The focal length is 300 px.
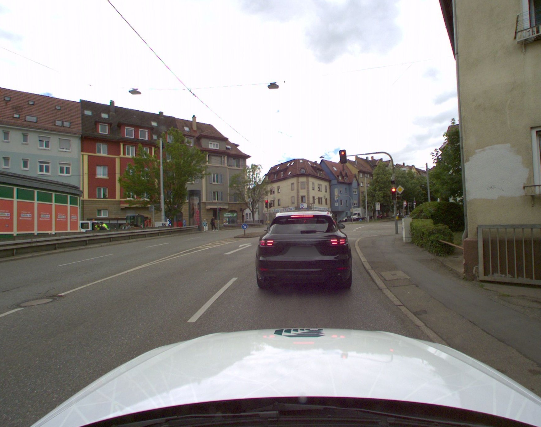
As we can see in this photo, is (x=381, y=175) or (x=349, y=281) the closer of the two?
(x=349, y=281)

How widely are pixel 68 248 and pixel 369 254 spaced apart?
14745mm

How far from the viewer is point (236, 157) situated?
58641 millimetres

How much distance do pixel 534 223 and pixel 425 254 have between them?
3892 millimetres

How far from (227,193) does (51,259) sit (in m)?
41.3

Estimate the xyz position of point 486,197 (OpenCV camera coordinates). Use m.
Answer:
(4.45, -0.33, 5.78)

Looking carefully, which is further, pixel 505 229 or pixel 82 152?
pixel 82 152

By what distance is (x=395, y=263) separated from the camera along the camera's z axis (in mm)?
7889

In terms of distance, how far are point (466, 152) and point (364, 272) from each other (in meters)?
3.60

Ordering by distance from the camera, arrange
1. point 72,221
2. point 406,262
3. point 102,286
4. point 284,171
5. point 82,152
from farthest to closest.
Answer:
point 284,171
point 82,152
point 72,221
point 406,262
point 102,286

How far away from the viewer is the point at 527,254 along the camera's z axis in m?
5.27

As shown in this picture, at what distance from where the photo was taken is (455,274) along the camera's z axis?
20.3 feet

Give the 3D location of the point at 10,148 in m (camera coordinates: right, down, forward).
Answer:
(-33.06, -8.22, 41.45)

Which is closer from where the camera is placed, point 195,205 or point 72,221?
point 72,221

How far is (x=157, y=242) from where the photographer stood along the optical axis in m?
20.2

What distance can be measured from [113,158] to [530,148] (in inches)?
2024

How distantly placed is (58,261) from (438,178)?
18.3m

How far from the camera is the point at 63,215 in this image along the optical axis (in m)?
18.7

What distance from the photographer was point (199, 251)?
43.5ft

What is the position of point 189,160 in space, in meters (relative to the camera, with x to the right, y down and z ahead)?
(-7.53, -4.94, 29.09)

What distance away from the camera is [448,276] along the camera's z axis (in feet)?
20.0

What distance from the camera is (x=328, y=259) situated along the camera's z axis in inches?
223

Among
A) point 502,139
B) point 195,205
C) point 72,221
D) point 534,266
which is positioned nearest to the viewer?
point 534,266
